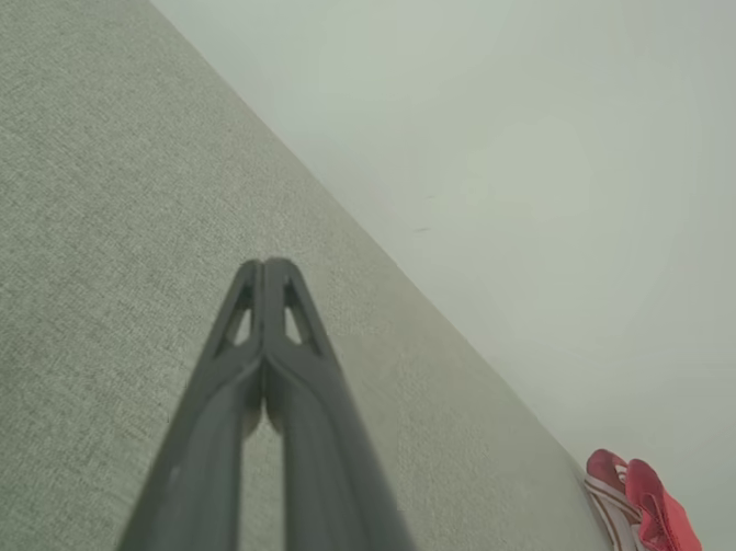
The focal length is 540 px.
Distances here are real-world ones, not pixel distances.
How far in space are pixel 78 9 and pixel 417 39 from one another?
37.7cm

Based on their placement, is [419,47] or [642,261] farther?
[642,261]

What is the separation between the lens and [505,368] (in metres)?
0.835

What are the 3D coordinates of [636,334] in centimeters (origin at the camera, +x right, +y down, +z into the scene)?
(36.1, 8.0, 80.8)

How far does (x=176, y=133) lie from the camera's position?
0.291 meters

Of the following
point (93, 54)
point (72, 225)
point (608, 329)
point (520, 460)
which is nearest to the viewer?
point (72, 225)

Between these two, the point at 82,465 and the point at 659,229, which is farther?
the point at 659,229

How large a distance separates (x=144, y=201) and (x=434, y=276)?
1.773ft

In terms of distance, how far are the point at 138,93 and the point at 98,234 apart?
0.120 meters

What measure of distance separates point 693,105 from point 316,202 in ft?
1.505

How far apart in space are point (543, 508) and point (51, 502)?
426 millimetres

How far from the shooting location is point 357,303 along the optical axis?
14.66 inches

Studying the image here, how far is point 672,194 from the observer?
2.275 ft

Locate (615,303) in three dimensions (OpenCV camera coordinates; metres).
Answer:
(0.322, 0.037, 0.778)

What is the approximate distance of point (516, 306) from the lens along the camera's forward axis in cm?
77.3

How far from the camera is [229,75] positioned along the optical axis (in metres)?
0.577

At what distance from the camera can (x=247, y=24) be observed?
551mm

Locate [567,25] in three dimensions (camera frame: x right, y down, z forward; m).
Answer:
(0.201, -0.256, 0.580)

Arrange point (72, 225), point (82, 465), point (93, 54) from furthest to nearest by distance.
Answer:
point (93, 54), point (72, 225), point (82, 465)

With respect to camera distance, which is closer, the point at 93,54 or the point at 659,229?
the point at 93,54

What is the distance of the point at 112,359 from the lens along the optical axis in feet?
0.597

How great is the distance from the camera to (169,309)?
0.216 metres

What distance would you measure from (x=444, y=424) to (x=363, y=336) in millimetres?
91
